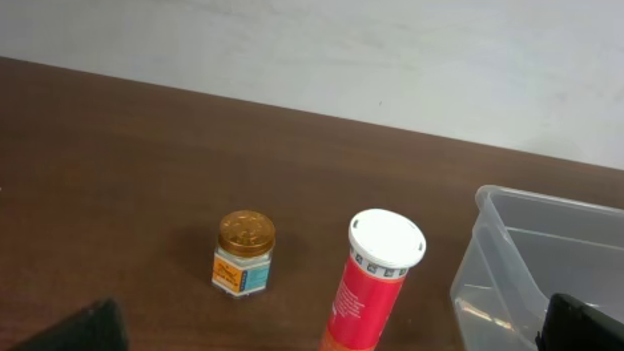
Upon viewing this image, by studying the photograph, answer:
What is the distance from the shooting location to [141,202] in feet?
1.283

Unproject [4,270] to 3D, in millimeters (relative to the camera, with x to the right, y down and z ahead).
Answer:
(-209, 65, 305)

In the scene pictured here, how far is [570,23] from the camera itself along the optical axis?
1.858ft

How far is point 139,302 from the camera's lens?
0.302 meters

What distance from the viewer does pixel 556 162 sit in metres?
0.656

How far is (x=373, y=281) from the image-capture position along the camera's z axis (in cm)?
17.5

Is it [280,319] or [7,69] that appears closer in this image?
[280,319]

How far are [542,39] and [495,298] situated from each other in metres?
0.449

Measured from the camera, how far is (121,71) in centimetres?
60.0

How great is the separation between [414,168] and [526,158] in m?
0.223

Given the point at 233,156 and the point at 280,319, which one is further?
the point at 233,156

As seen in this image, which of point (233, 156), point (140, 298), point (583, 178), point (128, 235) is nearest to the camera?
point (140, 298)

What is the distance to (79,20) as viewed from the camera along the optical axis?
22.21 inches

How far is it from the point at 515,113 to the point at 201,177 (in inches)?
18.65

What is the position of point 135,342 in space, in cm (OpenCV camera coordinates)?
(-11.0, 10.4, 27.6)

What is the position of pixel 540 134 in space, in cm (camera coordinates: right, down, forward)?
(36.0, -6.4, 65.6)

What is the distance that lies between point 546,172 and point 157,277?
55.3cm

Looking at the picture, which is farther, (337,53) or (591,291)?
(337,53)

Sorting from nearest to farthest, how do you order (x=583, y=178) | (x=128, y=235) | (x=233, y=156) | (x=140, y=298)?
(x=140, y=298) < (x=128, y=235) < (x=233, y=156) < (x=583, y=178)

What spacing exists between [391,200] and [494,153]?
10.07 inches

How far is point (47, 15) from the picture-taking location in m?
0.561

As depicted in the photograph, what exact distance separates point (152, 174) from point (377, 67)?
33.5 centimetres

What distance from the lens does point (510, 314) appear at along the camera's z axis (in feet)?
0.832
